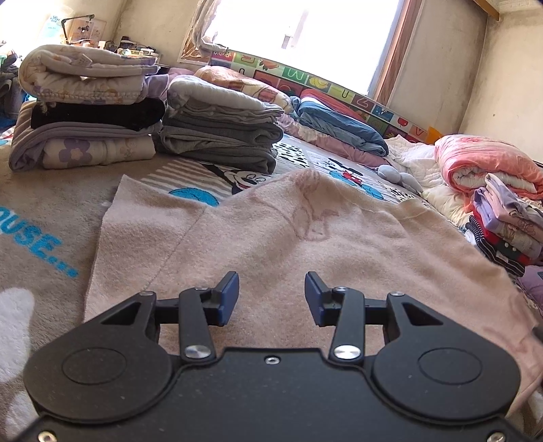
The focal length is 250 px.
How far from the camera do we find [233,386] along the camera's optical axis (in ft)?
0.16

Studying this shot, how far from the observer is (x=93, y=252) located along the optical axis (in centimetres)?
17.8

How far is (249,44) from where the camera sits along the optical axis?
4.828 ft

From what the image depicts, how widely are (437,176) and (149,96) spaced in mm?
1410

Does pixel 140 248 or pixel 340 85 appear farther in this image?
pixel 340 85

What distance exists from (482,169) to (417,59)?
1.21 meters

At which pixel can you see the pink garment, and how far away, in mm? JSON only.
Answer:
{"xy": [305, 245], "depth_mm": 295}

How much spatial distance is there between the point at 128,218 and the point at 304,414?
226 mm

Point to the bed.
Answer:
[41,190]

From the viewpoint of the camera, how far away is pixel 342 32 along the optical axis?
1.47m

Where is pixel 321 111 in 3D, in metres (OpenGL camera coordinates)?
(0.257, 0.569, -1.236)

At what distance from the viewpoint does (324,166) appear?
81.3 centimetres

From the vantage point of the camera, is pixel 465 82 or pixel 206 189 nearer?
pixel 206 189

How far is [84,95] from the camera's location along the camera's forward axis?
25.0 cm

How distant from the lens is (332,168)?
814mm

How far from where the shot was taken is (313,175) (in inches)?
15.85

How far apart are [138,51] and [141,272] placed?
1.65 meters

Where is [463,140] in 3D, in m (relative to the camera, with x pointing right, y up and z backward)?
(0.952, 0.393, -0.956)

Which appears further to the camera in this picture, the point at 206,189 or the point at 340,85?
the point at 340,85
